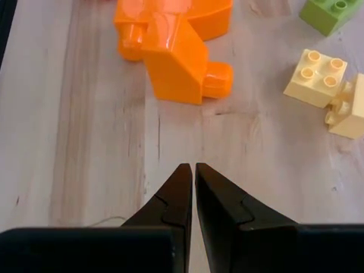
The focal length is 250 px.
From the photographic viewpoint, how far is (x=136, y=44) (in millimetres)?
196

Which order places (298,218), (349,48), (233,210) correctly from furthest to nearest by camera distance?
(349,48) > (298,218) > (233,210)

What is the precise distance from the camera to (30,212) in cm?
17.9

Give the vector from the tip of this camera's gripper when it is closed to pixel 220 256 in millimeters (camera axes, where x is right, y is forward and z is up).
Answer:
(5, -37, -18)

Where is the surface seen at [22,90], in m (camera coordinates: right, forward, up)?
(-0.144, 0.216, 0.041)

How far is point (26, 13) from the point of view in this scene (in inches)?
9.75

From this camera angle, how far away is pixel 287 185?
0.572ft

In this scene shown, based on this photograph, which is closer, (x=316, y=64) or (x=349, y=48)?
(x=316, y=64)

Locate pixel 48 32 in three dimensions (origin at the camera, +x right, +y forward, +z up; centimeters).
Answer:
(-13.2, 23.7, 10.3)

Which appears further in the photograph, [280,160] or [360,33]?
[360,33]

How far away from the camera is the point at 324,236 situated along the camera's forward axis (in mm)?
36

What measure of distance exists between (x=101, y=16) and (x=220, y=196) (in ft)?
0.758

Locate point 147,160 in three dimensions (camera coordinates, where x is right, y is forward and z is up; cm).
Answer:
(-2.6, 18.7, -1.8)

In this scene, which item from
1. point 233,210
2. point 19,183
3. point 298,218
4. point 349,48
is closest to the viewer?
point 233,210

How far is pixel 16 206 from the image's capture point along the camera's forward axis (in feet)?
0.595

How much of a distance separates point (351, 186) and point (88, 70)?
0.225 metres

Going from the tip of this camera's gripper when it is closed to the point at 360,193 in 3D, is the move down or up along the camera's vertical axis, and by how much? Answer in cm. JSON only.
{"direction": "down", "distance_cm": 2.0}

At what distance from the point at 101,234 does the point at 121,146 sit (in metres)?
0.162

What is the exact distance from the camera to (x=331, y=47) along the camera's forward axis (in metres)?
0.209

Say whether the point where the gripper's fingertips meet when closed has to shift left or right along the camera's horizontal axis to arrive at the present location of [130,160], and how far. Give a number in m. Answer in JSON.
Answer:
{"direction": "left", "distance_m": 0.047}

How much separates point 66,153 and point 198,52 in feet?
0.418

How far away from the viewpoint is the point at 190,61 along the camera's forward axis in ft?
0.528

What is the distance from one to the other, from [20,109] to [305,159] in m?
0.236

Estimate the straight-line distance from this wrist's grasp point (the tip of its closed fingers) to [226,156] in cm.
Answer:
7.9

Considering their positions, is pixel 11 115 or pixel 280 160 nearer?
pixel 280 160

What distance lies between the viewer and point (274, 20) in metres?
0.222

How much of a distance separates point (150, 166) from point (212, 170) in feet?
0.311
